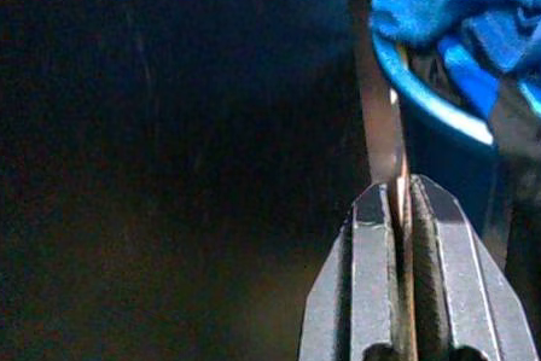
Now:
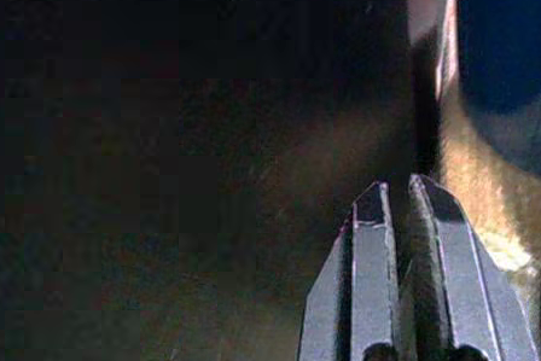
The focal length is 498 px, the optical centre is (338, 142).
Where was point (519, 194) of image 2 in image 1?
hidden
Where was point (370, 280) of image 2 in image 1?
on the gripper
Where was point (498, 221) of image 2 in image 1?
hidden
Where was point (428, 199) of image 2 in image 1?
on the gripper
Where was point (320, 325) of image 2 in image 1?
on the gripper
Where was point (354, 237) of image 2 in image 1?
on the gripper
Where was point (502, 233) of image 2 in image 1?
out of view
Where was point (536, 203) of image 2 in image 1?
hidden
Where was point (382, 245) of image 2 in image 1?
on the gripper
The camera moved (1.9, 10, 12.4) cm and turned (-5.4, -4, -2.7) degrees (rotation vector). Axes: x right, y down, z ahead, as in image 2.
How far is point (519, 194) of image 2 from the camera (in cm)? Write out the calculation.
Same point in image 1: hidden, so can't triangulate
Depth ≈ 41.4 cm
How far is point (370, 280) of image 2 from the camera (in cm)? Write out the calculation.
Same point in image 1: it moves with the camera, so can't triangulate
Depth ≈ 7.9 cm
